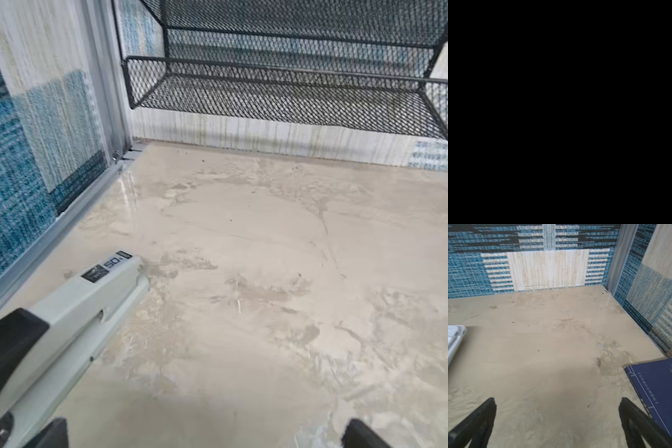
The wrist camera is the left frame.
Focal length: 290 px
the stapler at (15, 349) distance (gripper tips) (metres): 0.11
